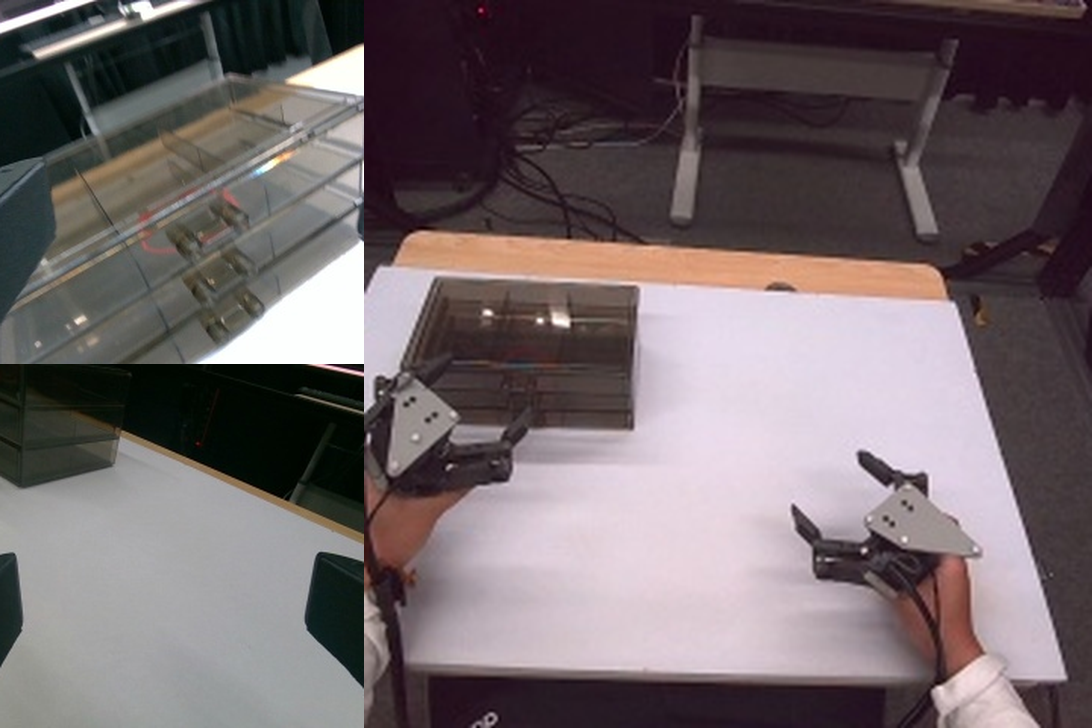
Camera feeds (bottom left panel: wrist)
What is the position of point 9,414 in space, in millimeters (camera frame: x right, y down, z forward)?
(-141, -108, 253)

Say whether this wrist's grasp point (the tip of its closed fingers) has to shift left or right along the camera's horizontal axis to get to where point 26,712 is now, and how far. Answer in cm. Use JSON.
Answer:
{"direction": "left", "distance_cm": 5.5}

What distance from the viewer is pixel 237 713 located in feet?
0.515

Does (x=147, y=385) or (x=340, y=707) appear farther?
(x=147, y=385)

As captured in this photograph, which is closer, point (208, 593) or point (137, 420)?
point (208, 593)

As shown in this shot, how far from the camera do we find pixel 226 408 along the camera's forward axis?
6.350ft

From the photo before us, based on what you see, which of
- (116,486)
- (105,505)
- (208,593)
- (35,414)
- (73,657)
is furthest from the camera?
(116,486)

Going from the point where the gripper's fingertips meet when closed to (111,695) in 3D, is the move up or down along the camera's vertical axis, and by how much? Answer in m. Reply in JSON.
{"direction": "down", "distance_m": 0.060}

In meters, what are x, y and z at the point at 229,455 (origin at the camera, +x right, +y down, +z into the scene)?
(0.271, -0.530, 1.991)

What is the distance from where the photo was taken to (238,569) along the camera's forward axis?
0.881 ft

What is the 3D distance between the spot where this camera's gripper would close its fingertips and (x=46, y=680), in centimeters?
7.9

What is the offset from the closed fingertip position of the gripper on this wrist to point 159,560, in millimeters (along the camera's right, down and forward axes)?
(-10, 4, 134)

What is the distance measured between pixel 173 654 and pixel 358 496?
180.8 cm

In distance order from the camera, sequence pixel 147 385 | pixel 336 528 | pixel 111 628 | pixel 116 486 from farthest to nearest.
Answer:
pixel 147 385 > pixel 336 528 > pixel 116 486 > pixel 111 628

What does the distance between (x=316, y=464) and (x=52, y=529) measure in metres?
1.583

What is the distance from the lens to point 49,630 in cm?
16.1

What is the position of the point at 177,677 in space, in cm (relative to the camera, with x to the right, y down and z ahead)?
(-0.2, 6.5, 16.4)

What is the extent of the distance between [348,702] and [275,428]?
1813 millimetres

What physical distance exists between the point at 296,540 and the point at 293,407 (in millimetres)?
939

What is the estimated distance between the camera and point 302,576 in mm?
288

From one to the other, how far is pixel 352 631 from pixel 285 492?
1.864 m

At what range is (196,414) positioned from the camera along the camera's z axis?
1.998m

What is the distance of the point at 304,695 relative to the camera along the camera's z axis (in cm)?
18.0

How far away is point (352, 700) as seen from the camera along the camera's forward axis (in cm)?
18.8

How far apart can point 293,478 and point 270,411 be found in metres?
0.370

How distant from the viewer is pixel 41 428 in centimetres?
26.8
